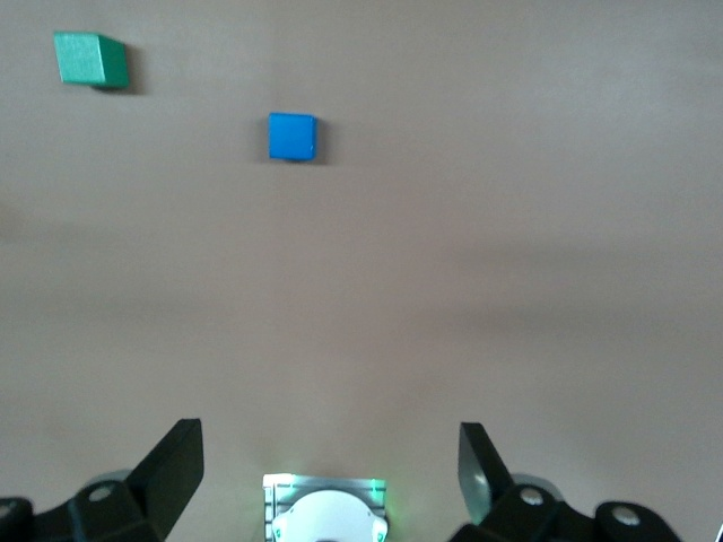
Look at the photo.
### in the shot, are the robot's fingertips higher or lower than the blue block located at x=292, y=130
lower

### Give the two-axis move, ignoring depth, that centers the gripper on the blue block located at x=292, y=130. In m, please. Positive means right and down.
[-0.066, -0.179]

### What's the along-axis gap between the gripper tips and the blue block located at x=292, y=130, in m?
0.344

